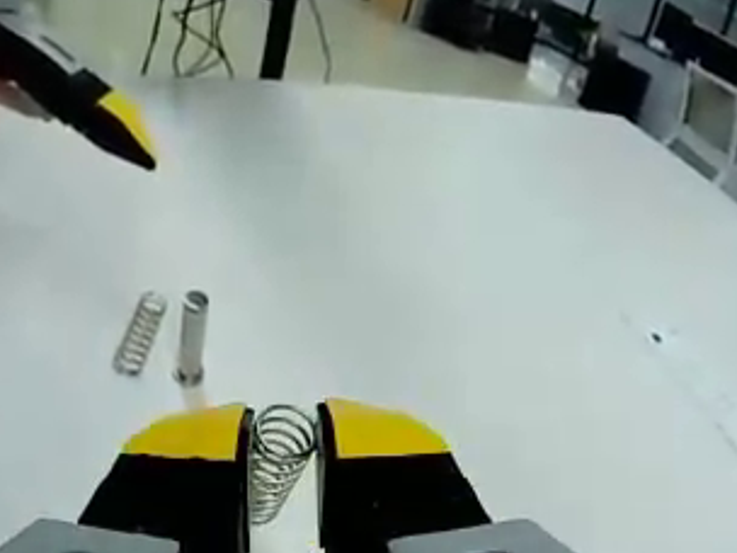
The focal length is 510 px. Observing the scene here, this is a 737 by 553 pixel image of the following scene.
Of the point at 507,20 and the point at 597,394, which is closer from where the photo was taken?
the point at 597,394

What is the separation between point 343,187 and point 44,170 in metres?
0.255

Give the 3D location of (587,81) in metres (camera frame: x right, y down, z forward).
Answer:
(2.151, -1.710, 4.313)

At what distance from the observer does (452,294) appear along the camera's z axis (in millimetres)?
374

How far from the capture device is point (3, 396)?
0.655 feet

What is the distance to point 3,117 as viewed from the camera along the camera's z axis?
37.8 cm

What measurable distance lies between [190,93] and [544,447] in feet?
1.619

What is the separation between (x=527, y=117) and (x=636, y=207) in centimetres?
25.6

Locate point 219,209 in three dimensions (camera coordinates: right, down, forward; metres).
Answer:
(-0.111, -0.049, 0.372)

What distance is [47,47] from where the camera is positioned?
0.705ft

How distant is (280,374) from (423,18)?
5.216 m

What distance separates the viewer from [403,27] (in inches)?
186.23

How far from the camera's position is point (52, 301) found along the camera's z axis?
25.4cm

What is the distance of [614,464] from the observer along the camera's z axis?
11.17 inches

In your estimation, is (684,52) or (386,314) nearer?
(386,314)

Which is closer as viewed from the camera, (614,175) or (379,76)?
(614,175)

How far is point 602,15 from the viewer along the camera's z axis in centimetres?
475.5
